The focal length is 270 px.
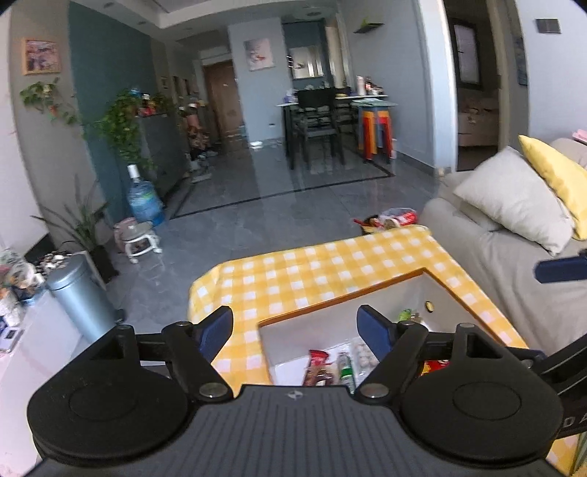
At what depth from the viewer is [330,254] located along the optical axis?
27.43 inches

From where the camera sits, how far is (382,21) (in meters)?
2.026

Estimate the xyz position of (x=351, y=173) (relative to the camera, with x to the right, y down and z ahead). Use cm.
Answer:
(54.4, -69.2, 252.9)

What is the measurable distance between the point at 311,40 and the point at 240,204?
3.768m

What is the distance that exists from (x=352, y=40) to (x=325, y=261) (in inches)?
141.98

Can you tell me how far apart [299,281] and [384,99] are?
2.862 m

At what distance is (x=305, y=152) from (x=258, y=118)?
6.430 ft

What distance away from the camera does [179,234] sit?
6.370 ft

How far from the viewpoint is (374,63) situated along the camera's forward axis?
2567 mm

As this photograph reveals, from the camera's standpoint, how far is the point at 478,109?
2788 mm

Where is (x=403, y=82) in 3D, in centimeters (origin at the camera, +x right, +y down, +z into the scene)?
(106.1, -159.3, 217.5)

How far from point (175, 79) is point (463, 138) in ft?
14.781

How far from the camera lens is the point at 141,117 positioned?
6.825ft

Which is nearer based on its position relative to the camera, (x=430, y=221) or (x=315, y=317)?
(x=315, y=317)

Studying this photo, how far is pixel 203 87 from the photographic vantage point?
4.544 m

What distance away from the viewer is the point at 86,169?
1.611m

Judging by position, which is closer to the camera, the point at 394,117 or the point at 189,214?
the point at 189,214

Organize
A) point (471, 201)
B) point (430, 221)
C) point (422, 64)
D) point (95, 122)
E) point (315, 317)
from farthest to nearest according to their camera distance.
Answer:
point (422, 64) > point (95, 122) > point (430, 221) > point (471, 201) > point (315, 317)

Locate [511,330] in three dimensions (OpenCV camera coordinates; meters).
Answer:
(0.414, 0.160, 0.382)

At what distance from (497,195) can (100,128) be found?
8.372ft

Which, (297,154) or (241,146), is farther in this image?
(241,146)

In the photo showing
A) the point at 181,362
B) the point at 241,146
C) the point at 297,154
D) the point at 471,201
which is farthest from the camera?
the point at 241,146

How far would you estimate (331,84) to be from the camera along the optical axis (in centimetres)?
425.0
